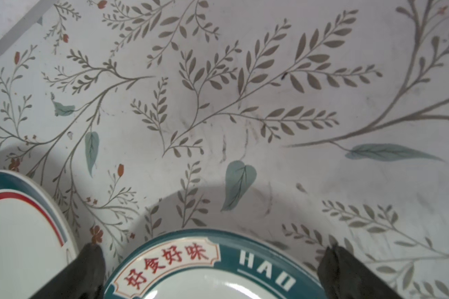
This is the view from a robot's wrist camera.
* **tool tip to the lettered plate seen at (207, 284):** 5.8 centimeters
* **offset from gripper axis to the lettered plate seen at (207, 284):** 0.5 centimeters to the left; 5.3 centimeters down
